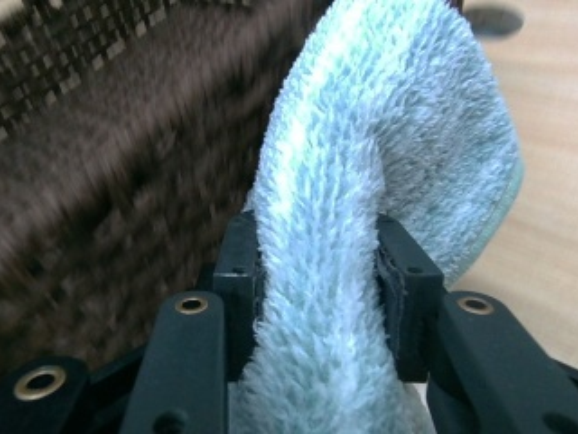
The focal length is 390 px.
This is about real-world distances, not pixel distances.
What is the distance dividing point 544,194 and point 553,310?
0.213 feet

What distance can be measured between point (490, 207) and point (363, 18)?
0.079 metres

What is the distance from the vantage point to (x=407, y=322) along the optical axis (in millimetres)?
75

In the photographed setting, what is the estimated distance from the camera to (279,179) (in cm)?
8.2

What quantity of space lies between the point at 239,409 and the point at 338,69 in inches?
2.87

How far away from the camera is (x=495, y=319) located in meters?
0.067

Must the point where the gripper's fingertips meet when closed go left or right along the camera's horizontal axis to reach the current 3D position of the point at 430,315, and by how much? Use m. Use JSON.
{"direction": "right", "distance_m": 0.021}

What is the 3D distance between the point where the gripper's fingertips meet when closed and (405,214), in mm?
32

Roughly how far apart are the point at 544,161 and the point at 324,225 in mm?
195

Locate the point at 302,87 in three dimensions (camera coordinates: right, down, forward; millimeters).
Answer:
(3, -28, 85)

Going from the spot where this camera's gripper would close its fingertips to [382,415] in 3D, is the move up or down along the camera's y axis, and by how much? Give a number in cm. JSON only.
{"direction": "down", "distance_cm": 3.0}

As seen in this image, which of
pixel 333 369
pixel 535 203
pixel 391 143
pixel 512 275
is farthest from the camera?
pixel 535 203

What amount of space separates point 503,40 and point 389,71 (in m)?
0.256

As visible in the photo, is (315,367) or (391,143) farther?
(391,143)

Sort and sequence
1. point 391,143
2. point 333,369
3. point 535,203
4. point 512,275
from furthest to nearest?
point 535,203 > point 512,275 > point 391,143 > point 333,369

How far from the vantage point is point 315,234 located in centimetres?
8.0

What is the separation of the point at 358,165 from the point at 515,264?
142 millimetres

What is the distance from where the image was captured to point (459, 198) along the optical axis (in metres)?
0.128

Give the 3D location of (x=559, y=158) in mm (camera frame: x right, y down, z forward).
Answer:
(148, -32, 219)

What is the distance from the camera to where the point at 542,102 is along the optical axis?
24.5 cm

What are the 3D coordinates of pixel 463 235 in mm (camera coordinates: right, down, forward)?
(57, 6, 130)

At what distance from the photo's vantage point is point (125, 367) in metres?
0.065

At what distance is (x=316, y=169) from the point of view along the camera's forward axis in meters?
0.082

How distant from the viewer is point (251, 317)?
75mm

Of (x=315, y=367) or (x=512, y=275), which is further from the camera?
(x=512, y=275)

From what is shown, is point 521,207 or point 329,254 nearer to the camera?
point 329,254

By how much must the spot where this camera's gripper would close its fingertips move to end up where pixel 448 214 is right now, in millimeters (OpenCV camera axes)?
(46, -7, 16)
